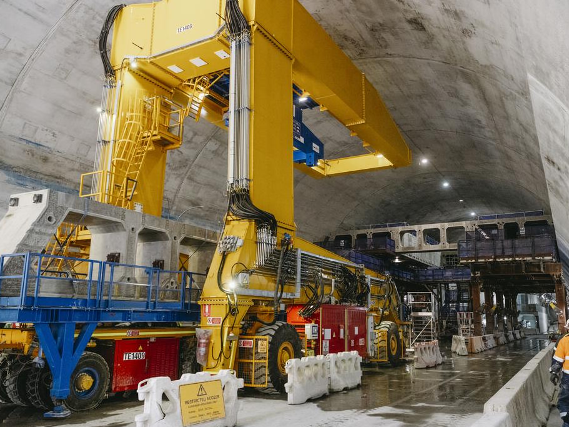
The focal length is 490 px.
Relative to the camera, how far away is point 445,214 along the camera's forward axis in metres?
38.8

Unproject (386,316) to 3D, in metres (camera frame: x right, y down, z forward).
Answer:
(3.57, 3.58, 17.26)

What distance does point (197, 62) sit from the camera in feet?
39.7

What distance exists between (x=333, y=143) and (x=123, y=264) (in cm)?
1628

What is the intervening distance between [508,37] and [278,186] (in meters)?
5.55

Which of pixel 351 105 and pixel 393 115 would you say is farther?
pixel 393 115

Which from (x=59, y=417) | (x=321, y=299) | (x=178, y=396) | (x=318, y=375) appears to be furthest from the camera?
(x=321, y=299)

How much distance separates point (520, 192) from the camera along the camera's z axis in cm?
2841

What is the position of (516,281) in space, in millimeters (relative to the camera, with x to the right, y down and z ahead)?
(16480, 4805, 35381)

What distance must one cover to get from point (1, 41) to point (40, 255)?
7.95 meters

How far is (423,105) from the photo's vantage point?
20147 millimetres

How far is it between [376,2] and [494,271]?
2060cm

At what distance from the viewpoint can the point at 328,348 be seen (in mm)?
12123

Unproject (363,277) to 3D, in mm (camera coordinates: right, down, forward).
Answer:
(2300, 1866, 14469)

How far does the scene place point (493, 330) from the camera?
3521 centimetres

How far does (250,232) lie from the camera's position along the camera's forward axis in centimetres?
970

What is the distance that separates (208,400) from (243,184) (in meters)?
4.71

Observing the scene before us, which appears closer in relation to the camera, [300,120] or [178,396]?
[178,396]

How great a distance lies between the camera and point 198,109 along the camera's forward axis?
44.4 feet

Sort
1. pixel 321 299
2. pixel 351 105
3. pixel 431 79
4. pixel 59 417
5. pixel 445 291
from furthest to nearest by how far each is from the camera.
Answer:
1. pixel 445 291
2. pixel 431 79
3. pixel 351 105
4. pixel 321 299
5. pixel 59 417

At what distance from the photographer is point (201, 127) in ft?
61.1

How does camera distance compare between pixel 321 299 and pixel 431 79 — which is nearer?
pixel 321 299

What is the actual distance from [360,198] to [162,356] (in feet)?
70.9
